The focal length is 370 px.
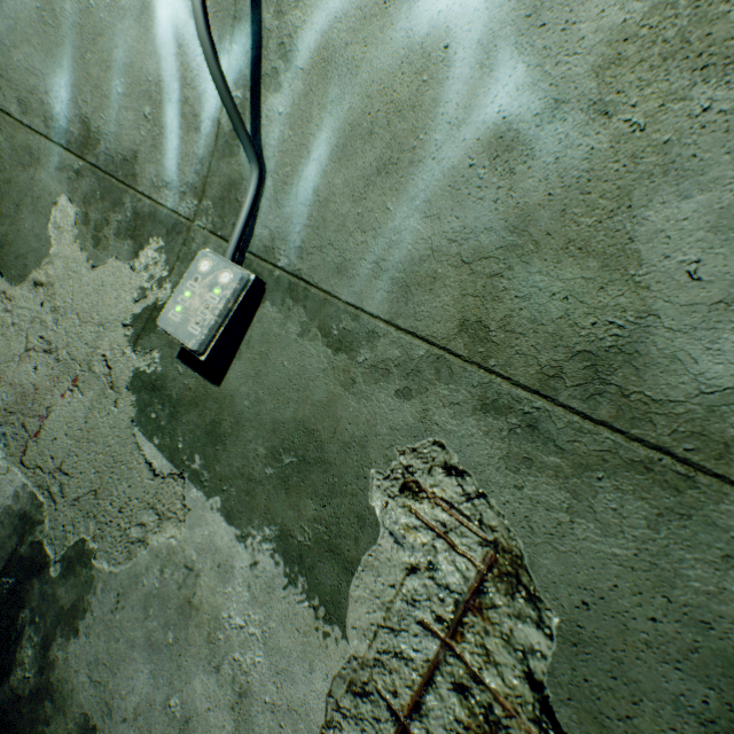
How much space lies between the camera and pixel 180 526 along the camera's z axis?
60.3 inches

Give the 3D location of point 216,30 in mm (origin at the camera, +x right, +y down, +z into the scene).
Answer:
(-598, -1335, 1455)

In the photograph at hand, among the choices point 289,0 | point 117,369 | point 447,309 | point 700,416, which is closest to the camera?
point 700,416

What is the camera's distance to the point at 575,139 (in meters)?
0.88

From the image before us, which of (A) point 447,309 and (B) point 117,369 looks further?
(B) point 117,369

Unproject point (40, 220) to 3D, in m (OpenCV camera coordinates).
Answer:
(-1.72, -0.77, 1.94)

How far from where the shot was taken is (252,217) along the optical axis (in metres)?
1.59

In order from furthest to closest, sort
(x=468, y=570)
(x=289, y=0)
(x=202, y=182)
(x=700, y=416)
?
(x=202, y=182) → (x=289, y=0) → (x=468, y=570) → (x=700, y=416)

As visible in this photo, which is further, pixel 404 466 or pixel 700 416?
pixel 404 466

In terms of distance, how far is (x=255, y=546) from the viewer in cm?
136

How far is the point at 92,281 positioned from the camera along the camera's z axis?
1.91 meters

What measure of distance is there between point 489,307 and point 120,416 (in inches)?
69.2

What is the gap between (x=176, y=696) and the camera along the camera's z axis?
135cm

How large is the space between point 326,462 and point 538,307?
0.84 meters

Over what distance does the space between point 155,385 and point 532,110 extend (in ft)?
5.93

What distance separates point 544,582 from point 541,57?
127 cm

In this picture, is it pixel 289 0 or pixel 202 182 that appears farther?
pixel 202 182

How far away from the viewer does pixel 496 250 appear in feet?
3.39

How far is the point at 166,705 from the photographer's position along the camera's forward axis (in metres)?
1.35

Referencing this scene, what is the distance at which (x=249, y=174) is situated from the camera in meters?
1.58

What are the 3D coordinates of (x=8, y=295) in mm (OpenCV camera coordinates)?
(-1919, -384, 1965)

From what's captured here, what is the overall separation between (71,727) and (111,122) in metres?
2.70

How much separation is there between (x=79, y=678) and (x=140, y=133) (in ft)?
8.06
